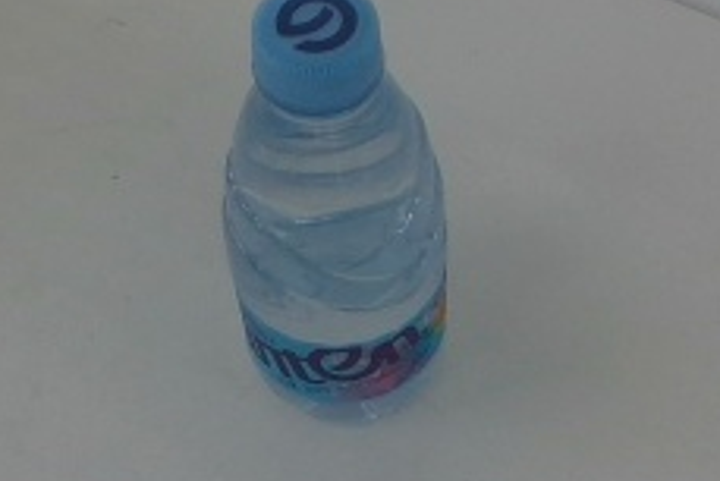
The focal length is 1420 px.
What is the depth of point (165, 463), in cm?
44.9
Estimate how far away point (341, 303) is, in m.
0.391
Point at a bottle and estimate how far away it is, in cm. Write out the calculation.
Position in the image: (337, 187)
Edges: (224, 198), (441, 198)
Size in the image = 441 - 224 = 217 px
Real size ~ 5.9 cm
Distance from the camera = focal length * real size / size in the image = 1420 * 5.9 / 217 = 38.6 cm
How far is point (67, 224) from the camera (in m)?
0.499
